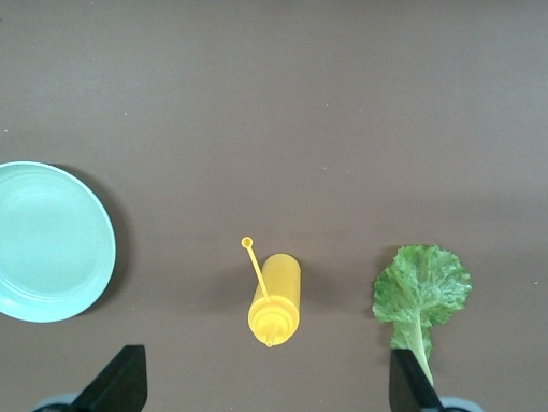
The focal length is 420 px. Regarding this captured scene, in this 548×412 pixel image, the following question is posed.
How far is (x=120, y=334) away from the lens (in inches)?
21.76

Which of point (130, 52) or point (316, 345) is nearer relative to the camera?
point (130, 52)

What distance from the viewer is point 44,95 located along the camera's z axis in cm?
50.8

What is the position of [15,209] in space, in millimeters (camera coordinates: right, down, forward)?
(-318, 4, 530)

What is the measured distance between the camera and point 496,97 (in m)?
0.467

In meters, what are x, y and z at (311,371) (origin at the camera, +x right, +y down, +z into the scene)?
(0.049, 0.217, 0.542)

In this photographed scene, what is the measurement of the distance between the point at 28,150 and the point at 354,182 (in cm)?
39.7

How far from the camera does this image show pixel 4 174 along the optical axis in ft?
1.681

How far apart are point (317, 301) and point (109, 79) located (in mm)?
368

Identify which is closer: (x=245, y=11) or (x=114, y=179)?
(x=245, y=11)

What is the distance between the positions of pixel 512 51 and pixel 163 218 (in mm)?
456

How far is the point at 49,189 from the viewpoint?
1.705 feet

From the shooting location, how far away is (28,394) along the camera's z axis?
0.579m

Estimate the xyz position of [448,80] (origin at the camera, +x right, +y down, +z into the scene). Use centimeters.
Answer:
(20.2, -14.6, 46.8)

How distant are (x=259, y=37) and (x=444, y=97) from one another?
0.737ft

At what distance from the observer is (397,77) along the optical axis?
1.549ft

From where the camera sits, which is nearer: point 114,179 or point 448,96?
point 448,96

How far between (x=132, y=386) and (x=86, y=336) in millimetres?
473

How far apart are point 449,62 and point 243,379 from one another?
0.470 meters

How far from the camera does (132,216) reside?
1.722 ft

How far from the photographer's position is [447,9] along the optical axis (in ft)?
1.495
